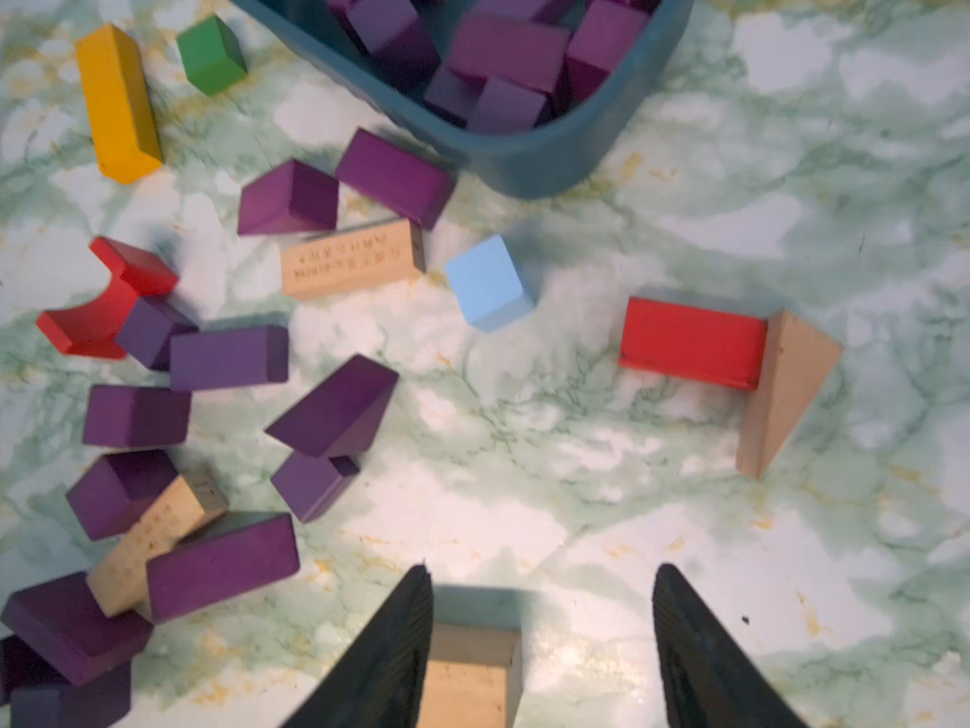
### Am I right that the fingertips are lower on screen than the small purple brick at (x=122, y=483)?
Yes.

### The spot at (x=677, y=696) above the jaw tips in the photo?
No.

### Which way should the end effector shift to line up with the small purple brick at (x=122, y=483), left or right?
Left.

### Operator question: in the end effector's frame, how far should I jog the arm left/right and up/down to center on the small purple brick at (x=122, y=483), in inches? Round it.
8 in left, 2 in down.

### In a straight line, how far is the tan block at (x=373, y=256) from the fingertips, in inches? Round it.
~7 in.

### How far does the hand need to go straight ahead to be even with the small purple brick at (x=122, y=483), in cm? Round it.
~9 cm.

